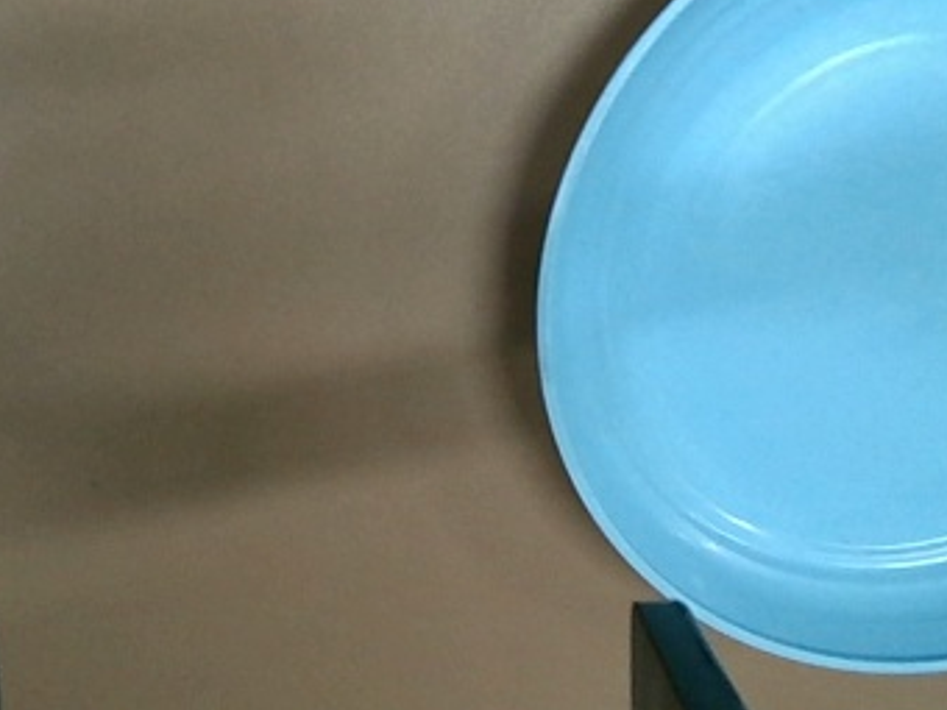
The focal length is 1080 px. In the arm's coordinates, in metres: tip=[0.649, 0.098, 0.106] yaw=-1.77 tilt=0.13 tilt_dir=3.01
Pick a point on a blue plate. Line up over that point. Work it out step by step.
Blue plate: at (903, 321)
Where the gripper would land: (335, 358)
Offset right in the image ≈ 0.142 m
Offset up in the image ≈ 0.007 m
Image right, in the arm's axes = (cos(yaw), sin(yaw)) = (cos(-1.77), sin(-1.77)) = (-0.198, -0.980)
Image up, in the arm's axes = (-sin(yaw), cos(yaw)) = (0.980, -0.198)
Move = offset right * image right + offset up * image up = 0.142 * (-0.198, -0.980) + 0.007 * (0.980, -0.198) = (-0.021, -0.141) m
Target = tip + move = (0.649, 0.098) + (-0.021, -0.141) = (0.628, -0.043) m
Length of the move = sqrt((-0.021)^2 + (-0.141)^2) = 0.143 m
Lined up before moving (within 0.02 m)? 0.143 >= 0.02, so no
